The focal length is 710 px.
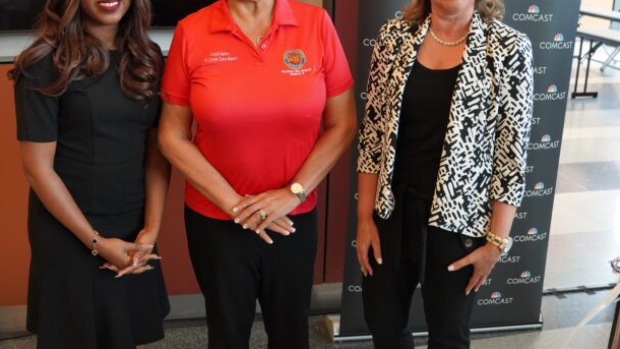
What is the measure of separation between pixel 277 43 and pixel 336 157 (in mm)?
392

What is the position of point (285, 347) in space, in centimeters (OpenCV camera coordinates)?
(-8, 56, 231)

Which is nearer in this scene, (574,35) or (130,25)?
(130,25)

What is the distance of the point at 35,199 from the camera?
2030 mm

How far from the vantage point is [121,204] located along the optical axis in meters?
2.07

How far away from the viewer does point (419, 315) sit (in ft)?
10.7

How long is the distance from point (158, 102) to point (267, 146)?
1.15 ft

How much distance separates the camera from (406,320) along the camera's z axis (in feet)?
7.82

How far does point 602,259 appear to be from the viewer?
422 centimetres

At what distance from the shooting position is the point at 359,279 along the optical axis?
308 cm

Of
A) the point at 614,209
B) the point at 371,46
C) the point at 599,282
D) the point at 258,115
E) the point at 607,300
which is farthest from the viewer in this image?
the point at 614,209

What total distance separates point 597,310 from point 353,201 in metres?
1.48

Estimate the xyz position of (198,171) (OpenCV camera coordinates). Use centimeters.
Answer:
(-32, -1, 202)

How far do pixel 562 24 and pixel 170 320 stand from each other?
216 centimetres

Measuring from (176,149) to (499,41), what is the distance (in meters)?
0.95

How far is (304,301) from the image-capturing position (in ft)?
7.44

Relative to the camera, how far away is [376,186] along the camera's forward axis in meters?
2.26

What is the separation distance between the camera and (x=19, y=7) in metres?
2.82

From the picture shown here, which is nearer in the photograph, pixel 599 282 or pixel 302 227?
pixel 302 227

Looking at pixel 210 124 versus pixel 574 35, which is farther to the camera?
pixel 574 35

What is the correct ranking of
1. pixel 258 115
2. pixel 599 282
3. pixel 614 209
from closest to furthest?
pixel 258 115 → pixel 599 282 → pixel 614 209

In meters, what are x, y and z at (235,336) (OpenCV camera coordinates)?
(-0.23, 0.50, 2.22)

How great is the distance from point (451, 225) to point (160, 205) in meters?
0.87
